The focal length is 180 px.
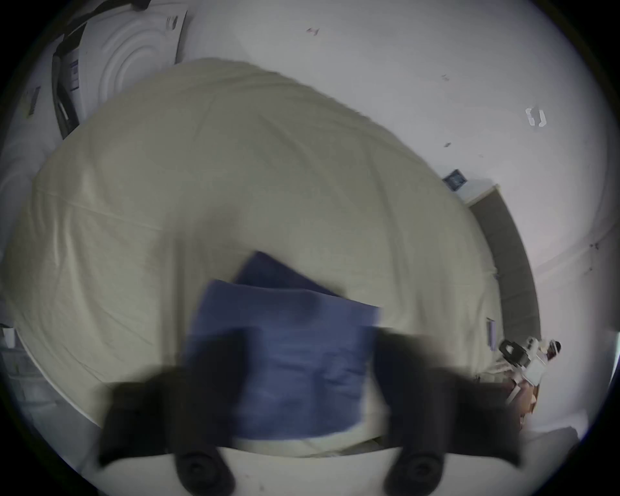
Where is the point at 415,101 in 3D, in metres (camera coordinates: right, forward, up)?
(0.534, 0.635, 0.752)

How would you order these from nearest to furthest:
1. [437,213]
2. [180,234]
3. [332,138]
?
[180,234] < [332,138] < [437,213]

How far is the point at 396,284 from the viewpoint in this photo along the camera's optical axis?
1.251ft

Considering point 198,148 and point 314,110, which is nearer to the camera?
point 198,148

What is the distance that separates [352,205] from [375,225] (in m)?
0.076

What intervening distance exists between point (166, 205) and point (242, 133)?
0.223 metres

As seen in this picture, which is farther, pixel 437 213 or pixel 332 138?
pixel 437 213

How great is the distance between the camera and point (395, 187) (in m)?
0.563

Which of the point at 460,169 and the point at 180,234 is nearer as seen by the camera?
the point at 180,234

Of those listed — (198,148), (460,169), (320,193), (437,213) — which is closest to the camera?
(198,148)

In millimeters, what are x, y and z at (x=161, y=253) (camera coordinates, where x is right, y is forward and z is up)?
(-195, 189, -6)

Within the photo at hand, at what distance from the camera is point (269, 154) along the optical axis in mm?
336

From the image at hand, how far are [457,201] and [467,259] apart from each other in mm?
674

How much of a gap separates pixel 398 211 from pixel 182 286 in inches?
21.80

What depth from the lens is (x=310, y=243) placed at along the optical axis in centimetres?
30.9

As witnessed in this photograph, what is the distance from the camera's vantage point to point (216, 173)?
0.874 feet

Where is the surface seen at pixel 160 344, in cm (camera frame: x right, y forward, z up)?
(-17.9, 15.1, -11.5)

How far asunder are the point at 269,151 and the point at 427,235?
0.562 metres

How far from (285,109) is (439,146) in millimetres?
963

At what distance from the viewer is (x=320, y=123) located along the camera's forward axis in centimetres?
49.1

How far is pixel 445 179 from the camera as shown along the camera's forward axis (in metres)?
1.014

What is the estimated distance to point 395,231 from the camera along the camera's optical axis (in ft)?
1.484

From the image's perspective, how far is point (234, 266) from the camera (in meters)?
0.236
